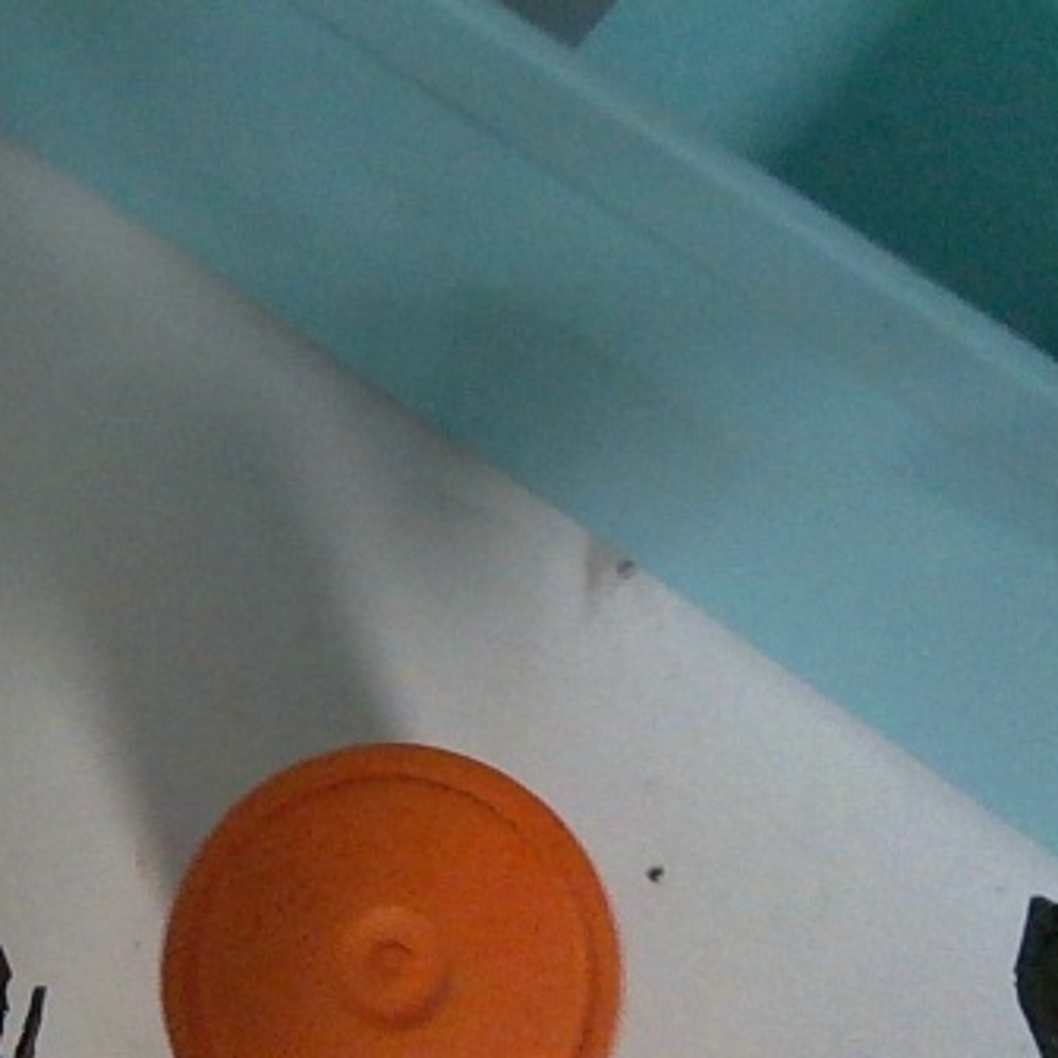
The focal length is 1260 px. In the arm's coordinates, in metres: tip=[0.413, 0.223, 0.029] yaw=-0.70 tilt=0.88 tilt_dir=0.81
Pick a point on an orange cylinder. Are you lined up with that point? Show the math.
Orange cylinder: pixel (392, 974)
Spot straight below the gripper: (424, 985)
Error right in the picture ≈ -0.003 m
Error up in the picture ≈ 0.001 m
Picture right, in the arm's axes = (cos(yaw), sin(yaw)) = (cos(-0.70), sin(-0.70)) = (0.765, -0.644)
Picture up, in the arm's axes = (-sin(yaw), cos(yaw)) = (0.644, 0.765)
Move = error right · picture right + error up · picture up = -0.003 · (0.765, -0.644) + 0.001 · (0.644, 0.765) = (-0.002, 0.003) m
Goal = tip + move = (0.413, 0.223) + (-0.002, 0.003) = (0.411, 0.226) m
Length of the move = √((-0.002)² + 0.003²) = 0.004 m
Lined up (within 0.02 m)? 0.004 < 0.02, so yes
